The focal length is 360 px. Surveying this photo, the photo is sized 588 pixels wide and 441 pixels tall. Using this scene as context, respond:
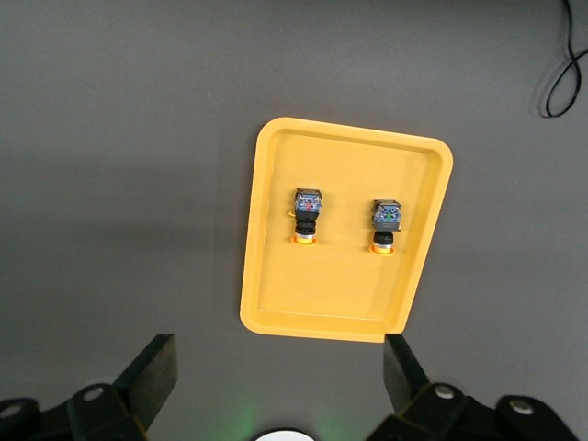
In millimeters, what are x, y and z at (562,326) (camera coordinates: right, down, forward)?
(475, 187, 628)

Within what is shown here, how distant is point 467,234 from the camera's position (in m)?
0.551

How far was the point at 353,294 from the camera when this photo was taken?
0.577 meters

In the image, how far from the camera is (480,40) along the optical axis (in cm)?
45.2

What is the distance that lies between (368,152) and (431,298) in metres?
0.272

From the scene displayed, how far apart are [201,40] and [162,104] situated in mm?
94

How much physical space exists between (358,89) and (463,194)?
0.728ft

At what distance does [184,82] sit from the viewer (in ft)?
1.476

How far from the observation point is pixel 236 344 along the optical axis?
23.62 inches

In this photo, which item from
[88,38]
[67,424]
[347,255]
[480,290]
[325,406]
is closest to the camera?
[67,424]

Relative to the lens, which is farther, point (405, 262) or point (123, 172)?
point (405, 262)

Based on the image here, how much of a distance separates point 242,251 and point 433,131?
1.062ft

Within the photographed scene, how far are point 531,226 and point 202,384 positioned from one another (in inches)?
23.98

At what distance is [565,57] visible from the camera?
1.528ft

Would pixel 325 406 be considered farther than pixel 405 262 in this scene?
Yes

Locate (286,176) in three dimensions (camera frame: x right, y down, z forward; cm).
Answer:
(-1.4, -6.3, 49.9)

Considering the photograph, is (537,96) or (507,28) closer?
(507,28)

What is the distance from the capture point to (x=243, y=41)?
1.434 feet

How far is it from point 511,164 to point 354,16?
0.307 meters

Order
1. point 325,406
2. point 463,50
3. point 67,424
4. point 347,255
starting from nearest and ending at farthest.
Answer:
point 67,424, point 463,50, point 347,255, point 325,406

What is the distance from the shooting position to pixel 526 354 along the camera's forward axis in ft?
2.119

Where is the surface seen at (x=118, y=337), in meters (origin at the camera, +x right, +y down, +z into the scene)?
(-0.293, 0.191, 0.582)

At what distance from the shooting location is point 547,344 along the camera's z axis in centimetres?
64.0
